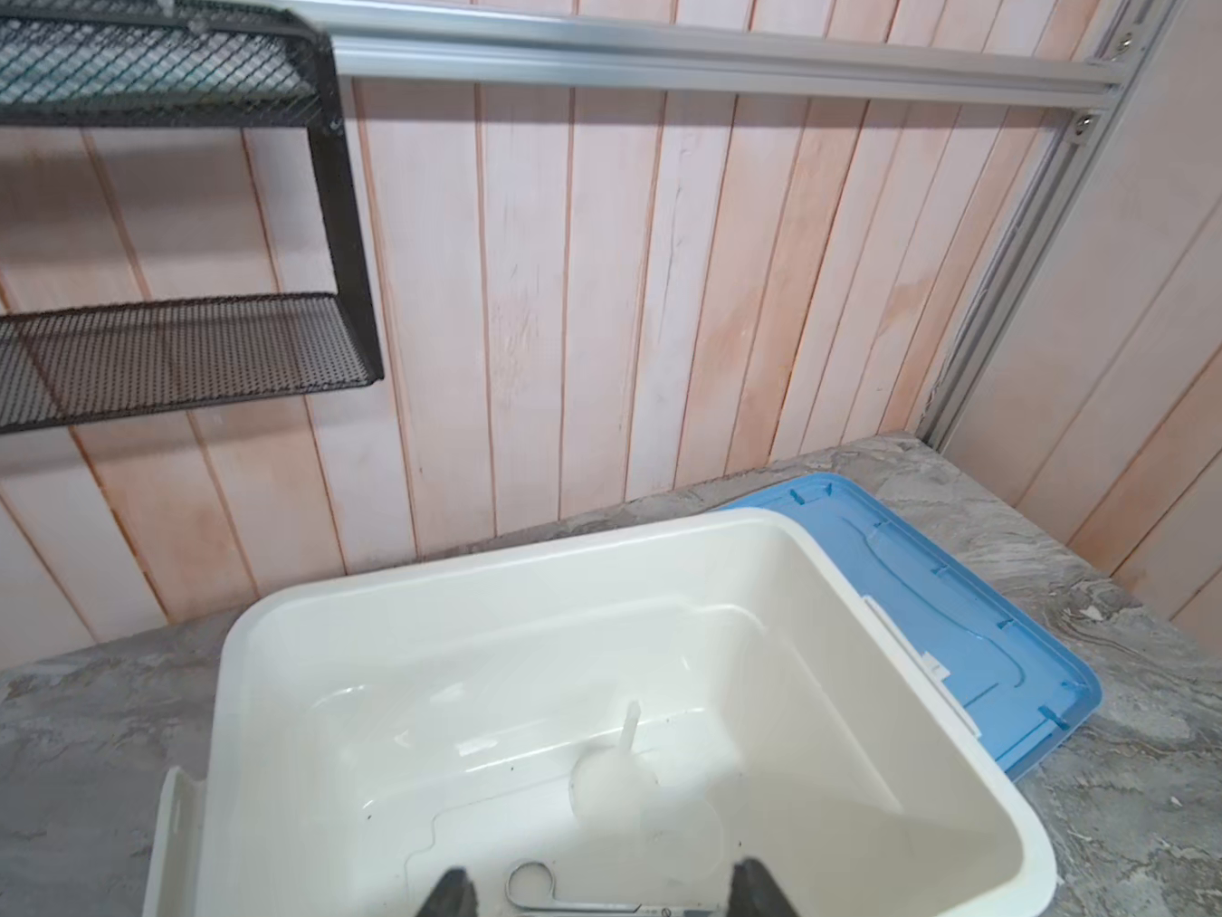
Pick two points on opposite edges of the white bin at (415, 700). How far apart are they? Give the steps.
True size ≈ 35.0 cm
Opposite edges: (148, 892), (978, 745)
Apparent size = √((978 − 148)² + (892 − 745)²) = 843 px
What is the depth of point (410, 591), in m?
0.327
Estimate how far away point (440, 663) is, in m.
0.365
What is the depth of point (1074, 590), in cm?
63.5
